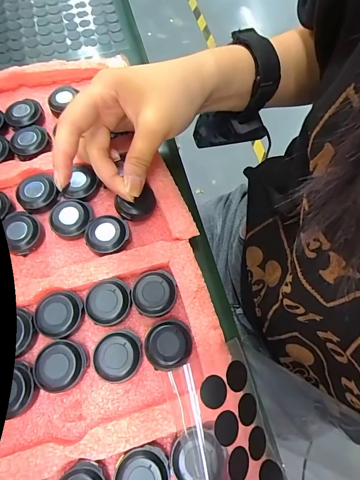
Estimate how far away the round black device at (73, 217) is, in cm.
21.8
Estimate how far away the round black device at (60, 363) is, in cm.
18.2
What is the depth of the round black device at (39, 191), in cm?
22.5
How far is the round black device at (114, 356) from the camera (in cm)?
18.5
